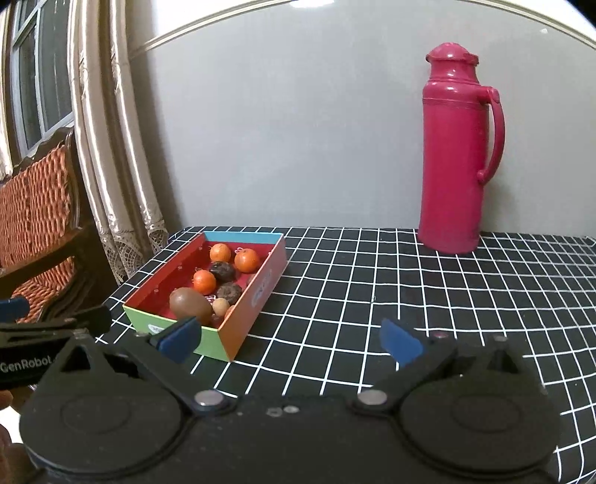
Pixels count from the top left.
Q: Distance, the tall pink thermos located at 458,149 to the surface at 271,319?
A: Roughly 0.406 m.
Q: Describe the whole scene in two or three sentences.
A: A black table surface with a white grid holds an open, colourful box of round orange and brown items, and a tall pink flask with a handle stands to the right. Behind it is a plain grey wall, with a shiny beige curtain, a window and a woven chair on the left. Black gripper parts with blue tips are in the foreground.
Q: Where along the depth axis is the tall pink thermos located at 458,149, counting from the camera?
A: Roughly 0.375 m.
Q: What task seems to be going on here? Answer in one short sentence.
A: The gripper may be about to handle items on the table, but the exact task isn't clear.
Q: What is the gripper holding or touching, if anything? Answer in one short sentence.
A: The gripper doesn't appear to be holding anything.
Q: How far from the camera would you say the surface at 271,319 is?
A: Roughly 0.376 m.
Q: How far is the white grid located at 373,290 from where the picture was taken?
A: Roughly 0.406 m.
